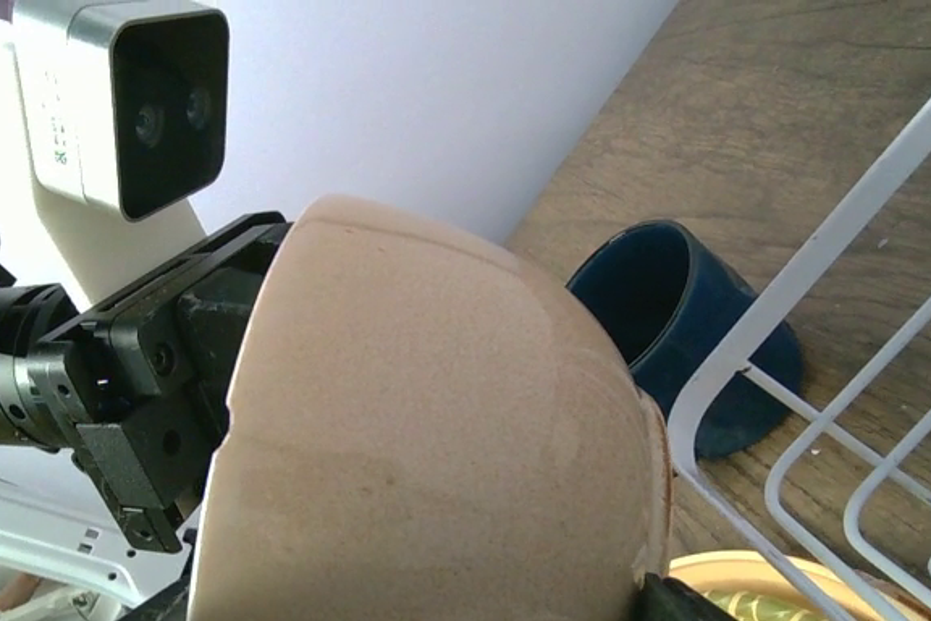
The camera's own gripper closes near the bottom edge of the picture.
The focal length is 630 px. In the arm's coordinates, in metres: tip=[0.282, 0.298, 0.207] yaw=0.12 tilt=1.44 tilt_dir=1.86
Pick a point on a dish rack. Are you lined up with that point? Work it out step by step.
Dish rack: at (912, 146)
Going straight down, the gripper lands: below the image
Gap right in the image ≈ 0.104 m
Gap up in the image ≈ 0.109 m
Image right, in the arm's axes = (cos(yaw), sin(yaw)) = (cos(0.12), sin(0.12)) = (0.993, 0.120)
Image up, in the arm's axes = (-sin(yaw), cos(yaw)) = (-0.120, 0.993)
Move = gap right × image right + gap up × image up = 0.104 × (0.993, 0.120) + 0.109 × (-0.120, 0.993) = (0.090, 0.121) m
New position = tip + move = (0.282, 0.298) + (0.090, 0.121) = (0.372, 0.419) m
Distance to move = √(0.090² + 0.121²) = 0.151 m
Lined up (within 0.02 m)? 0.151 ≥ 0.02, so no
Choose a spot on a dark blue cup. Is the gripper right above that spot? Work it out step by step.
Dark blue cup: at (660, 291)
Going straight down, the gripper lands: below the image
Gap right in the image ≈ 0.016 m
Gap up in the image ≈ 0.235 m
Image right, in the arm's axes = (cos(yaw), sin(yaw)) = (cos(0.12), sin(0.12)) = (0.993, 0.120)
Image up, in the arm's axes = (-sin(yaw), cos(yaw)) = (-0.120, 0.993)
Move = gap right × image right + gap up × image up = 0.016 × (0.993, 0.120) + 0.235 × (-0.120, 0.993) = (-0.012, 0.235) m
New position = tip + move = (0.282, 0.298) + (-0.012, 0.235) = (0.270, 0.533) m
Distance to move = √((-0.012)² + 0.235²) = 0.235 m
Lined up (within 0.02 m)? 0.235 ≥ 0.02, so no
